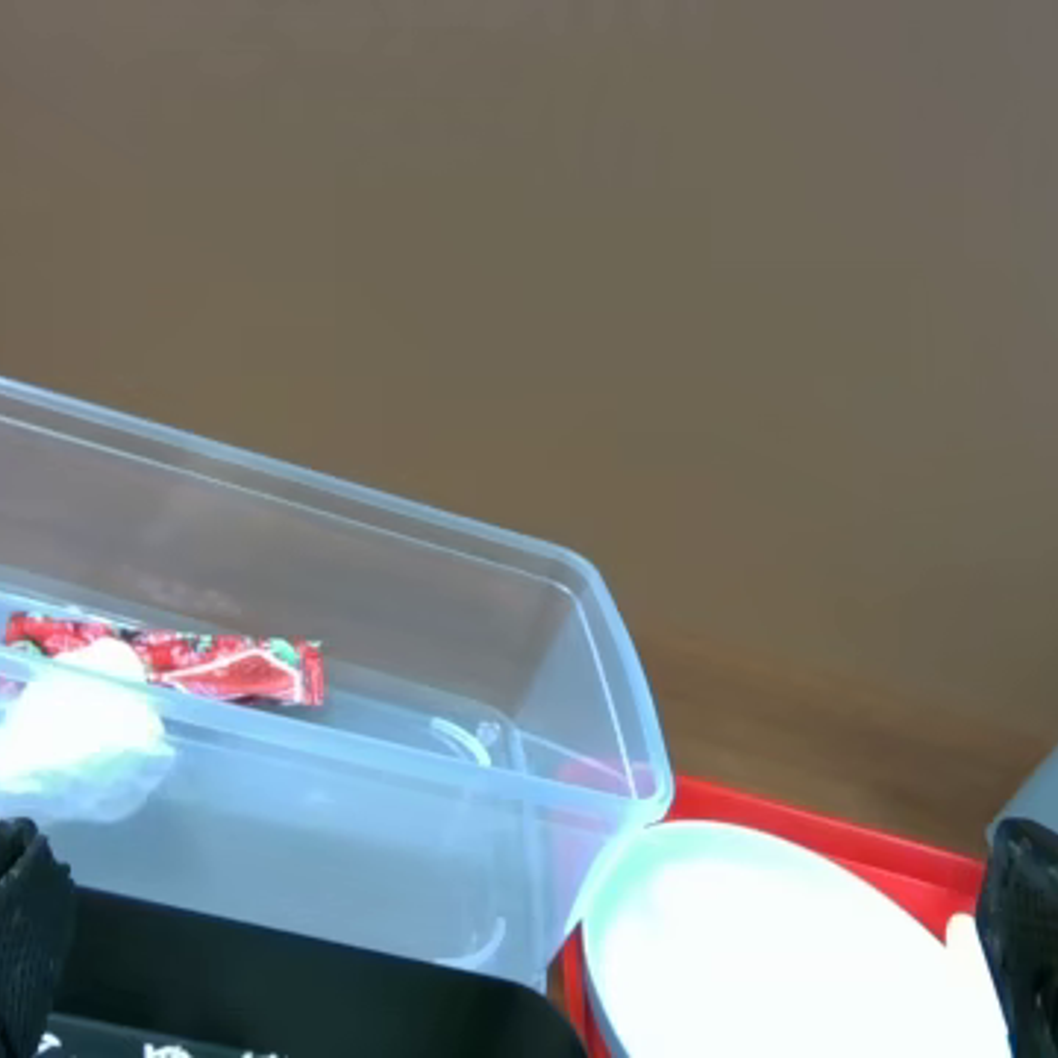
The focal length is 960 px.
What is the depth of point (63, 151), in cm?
52.6
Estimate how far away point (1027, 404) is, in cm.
62.8
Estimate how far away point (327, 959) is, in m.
0.280
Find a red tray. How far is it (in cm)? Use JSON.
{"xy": [924, 877], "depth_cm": 49.1}
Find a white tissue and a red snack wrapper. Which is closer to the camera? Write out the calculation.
White tissue: pixel (74, 759), depth: about 26.2 cm
Red snack wrapper: pixel (251, 671), depth: about 42.7 cm
Depths: 26.2 < 42.7
Closer: white tissue
